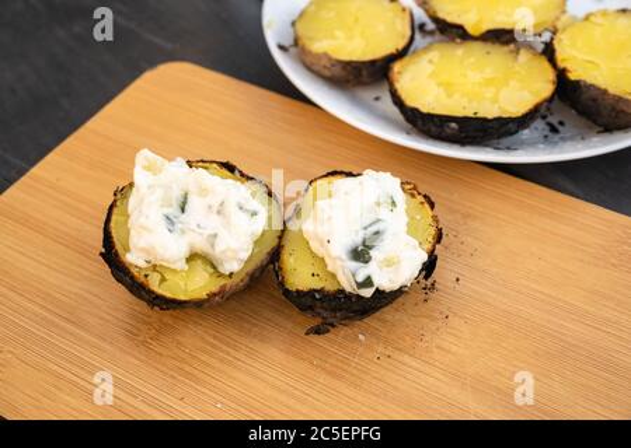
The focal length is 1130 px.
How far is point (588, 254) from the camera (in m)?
0.53
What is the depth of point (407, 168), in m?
0.58
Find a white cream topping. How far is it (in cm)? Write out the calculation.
Position in the image: (190, 216)
Opposite edges: (129, 198), (258, 235)
Span in the image = sqrt((258 - 129)**2 + (235 - 198)**2) = 134 px
True span ~ 5.7 cm
Depth = focal length * true span / span in the image = 1130 * 5.7 / 134 = 48.1 cm
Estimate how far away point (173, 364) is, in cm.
49.2
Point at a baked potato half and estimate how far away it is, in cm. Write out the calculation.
Position in the image: (198, 266)
Opposite edges: (111, 270), (281, 230)
Span in the image = sqrt((281 - 111)**2 + (270 - 230)**2) = 175 px
True span ~ 7.5 cm
Depth = focal length * true span / span in the image = 1130 * 7.5 / 175 = 48.4 cm
